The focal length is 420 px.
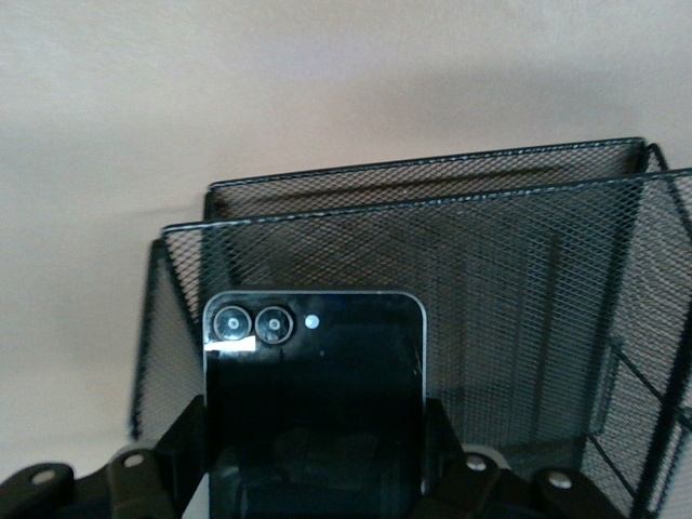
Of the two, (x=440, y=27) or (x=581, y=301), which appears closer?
(x=440, y=27)

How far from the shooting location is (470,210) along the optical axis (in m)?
0.238

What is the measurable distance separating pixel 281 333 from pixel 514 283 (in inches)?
6.97

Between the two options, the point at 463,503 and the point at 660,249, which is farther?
the point at 660,249

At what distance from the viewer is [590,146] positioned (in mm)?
229

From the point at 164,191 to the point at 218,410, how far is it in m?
0.141

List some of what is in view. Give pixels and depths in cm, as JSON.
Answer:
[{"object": "small squarish black phone", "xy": [314, 394], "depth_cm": 13.8}, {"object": "basket", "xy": [519, 270], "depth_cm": 25.7}]

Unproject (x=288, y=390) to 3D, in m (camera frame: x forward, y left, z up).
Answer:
(0.138, 0.020, -0.043)

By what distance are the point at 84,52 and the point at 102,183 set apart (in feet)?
0.212

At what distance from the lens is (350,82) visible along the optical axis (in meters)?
0.212

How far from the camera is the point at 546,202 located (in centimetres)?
23.7

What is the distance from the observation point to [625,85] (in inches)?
8.61

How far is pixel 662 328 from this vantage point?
0.227 meters

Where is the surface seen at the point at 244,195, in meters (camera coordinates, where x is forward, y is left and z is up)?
(0.231, 0.057, 0.037)

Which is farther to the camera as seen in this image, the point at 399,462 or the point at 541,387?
the point at 541,387

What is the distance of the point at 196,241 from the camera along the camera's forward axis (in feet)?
0.647

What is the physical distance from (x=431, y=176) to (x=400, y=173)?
1.8 centimetres

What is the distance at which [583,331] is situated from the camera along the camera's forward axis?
0.279 meters
